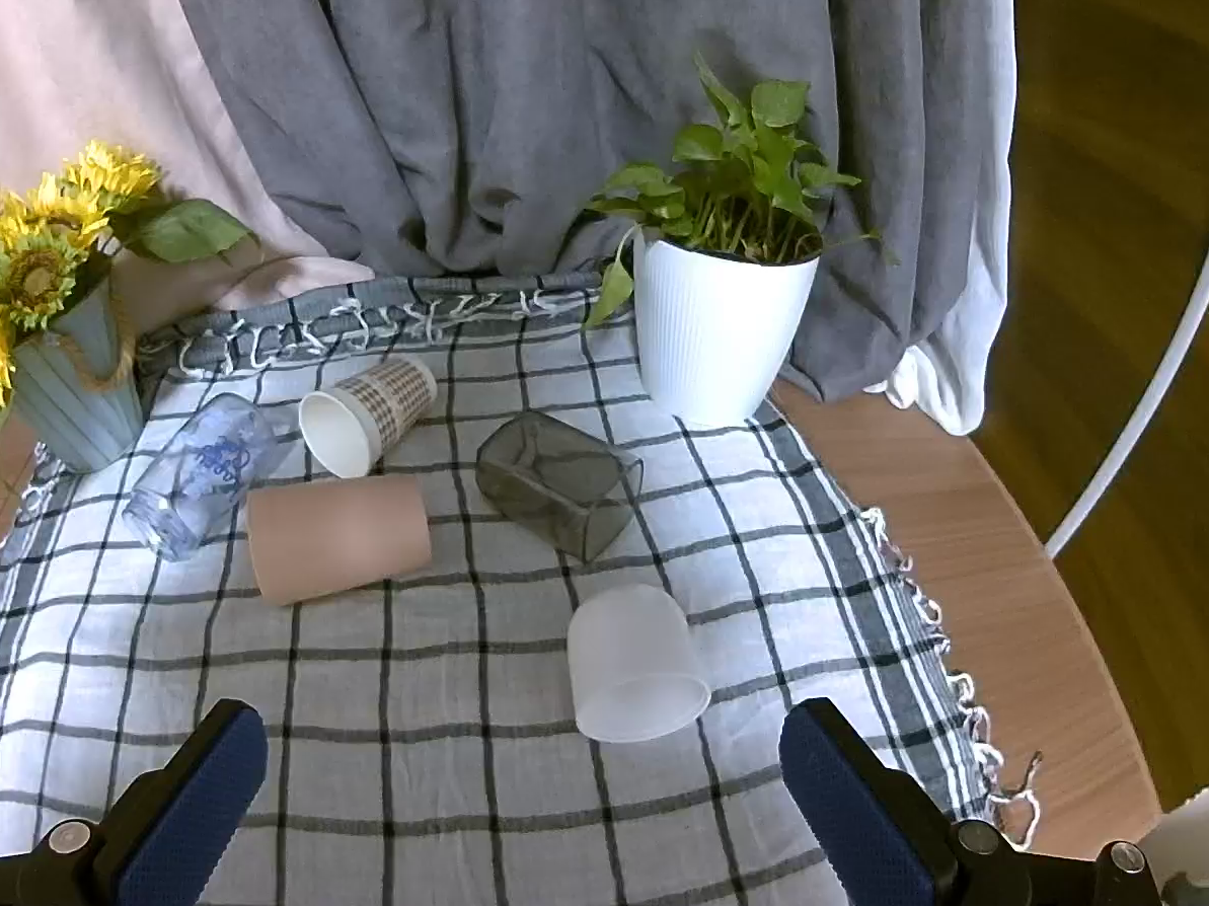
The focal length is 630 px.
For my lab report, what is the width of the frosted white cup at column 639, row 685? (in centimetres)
6.3 centimetres.
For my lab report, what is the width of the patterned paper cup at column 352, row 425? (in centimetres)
5.9 centimetres.
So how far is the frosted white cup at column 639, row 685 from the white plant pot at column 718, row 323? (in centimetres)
26.1 centimetres.
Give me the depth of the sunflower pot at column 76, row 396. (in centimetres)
41.7 centimetres.
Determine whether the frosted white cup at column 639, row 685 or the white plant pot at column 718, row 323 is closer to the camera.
The frosted white cup.
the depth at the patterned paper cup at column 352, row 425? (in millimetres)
418 millimetres.
